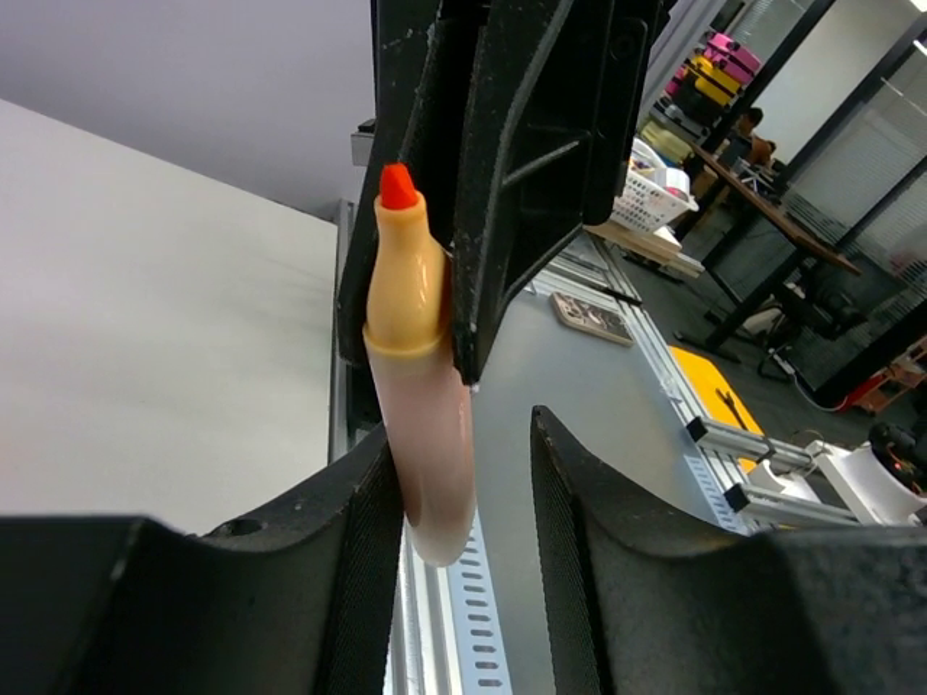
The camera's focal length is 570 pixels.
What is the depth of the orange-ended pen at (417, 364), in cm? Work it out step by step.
Actual span ~ 1.4 cm
Edges: (372, 372), (451, 359)
Span in the image = sqrt((451 - 372)**2 + (372 - 359)**2) = 80 px
Distance from the camera = focal length * actual span / span in the image = 570 * 1.4 / 80 = 10.0 cm
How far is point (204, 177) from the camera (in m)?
0.66
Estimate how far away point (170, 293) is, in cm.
49.8
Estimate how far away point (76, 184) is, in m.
0.54
